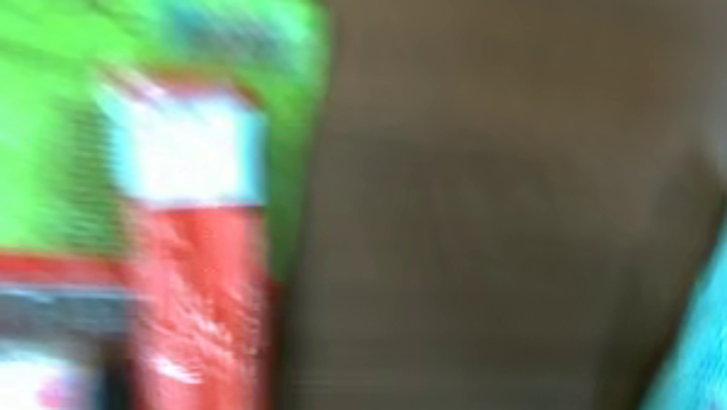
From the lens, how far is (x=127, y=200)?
21.4cm

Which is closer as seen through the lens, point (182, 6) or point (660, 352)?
point (182, 6)

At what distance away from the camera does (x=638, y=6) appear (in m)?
0.279

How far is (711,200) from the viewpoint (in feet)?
0.955

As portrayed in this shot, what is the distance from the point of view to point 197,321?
0.208m

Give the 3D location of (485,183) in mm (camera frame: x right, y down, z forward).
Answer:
(42, -7, 265)

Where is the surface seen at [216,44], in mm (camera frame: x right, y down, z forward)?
(-39, -44, 228)

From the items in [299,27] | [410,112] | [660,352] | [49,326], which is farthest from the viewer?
[660,352]

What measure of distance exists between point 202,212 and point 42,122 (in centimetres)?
4.4

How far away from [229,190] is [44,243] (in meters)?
0.046

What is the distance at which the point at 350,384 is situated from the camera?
25.5 centimetres

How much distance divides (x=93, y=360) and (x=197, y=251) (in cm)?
3.6

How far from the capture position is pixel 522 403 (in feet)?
0.892

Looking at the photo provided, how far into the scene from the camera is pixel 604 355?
280 millimetres

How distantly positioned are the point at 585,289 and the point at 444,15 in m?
0.108

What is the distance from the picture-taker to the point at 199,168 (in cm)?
20.9

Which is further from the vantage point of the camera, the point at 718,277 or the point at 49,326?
the point at 718,277

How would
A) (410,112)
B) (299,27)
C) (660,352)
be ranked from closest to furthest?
1. (299,27)
2. (410,112)
3. (660,352)

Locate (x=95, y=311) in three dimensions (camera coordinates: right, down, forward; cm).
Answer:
(-6.6, 2.7, 20.8)

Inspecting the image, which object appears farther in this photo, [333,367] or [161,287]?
[333,367]

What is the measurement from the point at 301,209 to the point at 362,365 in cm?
5.4

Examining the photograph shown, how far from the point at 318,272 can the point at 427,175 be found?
0.155ft

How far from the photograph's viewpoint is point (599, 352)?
28.0cm
